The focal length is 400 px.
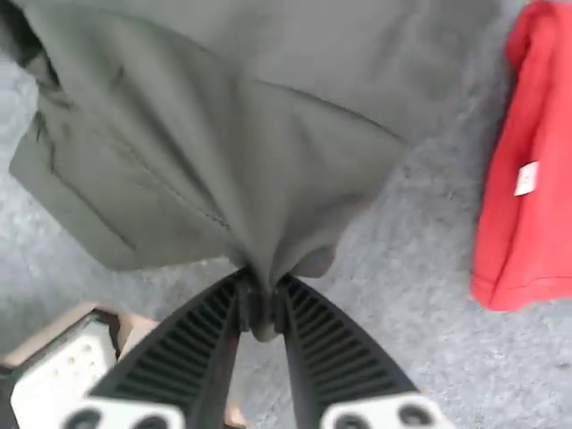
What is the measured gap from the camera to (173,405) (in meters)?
0.078

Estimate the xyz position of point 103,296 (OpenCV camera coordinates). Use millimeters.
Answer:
(-104, 44, 220)

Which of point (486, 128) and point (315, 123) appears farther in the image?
point (486, 128)

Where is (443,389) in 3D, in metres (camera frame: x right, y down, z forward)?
(0.099, 0.116, 0.269)

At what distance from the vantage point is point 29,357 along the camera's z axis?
225mm

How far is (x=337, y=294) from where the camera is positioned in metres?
0.241

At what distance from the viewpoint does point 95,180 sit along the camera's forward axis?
191mm

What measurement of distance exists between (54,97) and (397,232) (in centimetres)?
18.7

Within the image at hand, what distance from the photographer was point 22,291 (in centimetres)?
21.3

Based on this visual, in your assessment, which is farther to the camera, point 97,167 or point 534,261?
point 534,261

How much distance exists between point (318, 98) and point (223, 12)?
0.056 m

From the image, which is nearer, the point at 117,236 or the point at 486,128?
the point at 117,236

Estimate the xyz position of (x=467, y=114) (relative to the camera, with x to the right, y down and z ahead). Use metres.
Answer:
(0.097, -0.056, 0.226)

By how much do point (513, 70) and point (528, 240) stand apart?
0.304 ft

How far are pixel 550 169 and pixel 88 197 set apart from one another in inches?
9.01

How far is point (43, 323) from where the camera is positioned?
219mm

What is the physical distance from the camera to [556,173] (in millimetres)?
206

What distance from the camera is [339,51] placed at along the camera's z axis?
193 millimetres

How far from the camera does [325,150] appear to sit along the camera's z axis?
19.5 cm

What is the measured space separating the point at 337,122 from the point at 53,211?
148 mm

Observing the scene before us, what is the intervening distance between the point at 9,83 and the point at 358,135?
0.168 m
